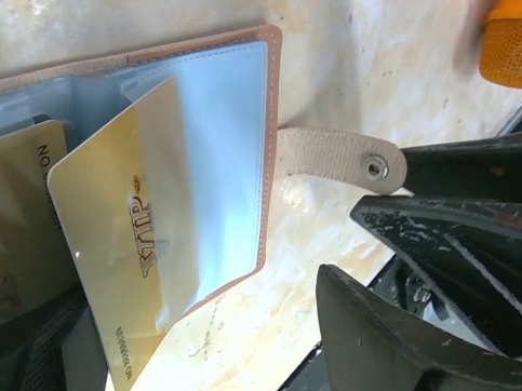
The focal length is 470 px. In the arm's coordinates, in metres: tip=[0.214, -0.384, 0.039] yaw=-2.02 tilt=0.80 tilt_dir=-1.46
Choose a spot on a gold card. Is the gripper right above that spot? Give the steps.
Gold card: at (122, 200)
Spot straight below the gripper: (192, 261)
Gap right in the image ≈ -0.029 m
Gap up in the image ≈ 0.036 m
Image right, in the arm's axes = (cos(yaw), sin(yaw)) = (cos(-2.02), sin(-2.02)) = (-0.434, -0.901)
Image up, in the arm's axes = (-sin(yaw), cos(yaw)) = (0.901, -0.434)
Move = gap right × image right + gap up × image up = -0.029 × (-0.434, -0.901) + 0.036 × (0.901, -0.434) = (0.045, 0.011) m
New position = tip + move = (0.214, -0.384) + (0.045, 0.011) = (0.259, -0.373) m
Length of the move = √(0.045² + 0.011²) = 0.046 m
Lined up (within 0.02 m)? 0.046 ≥ 0.02, so no
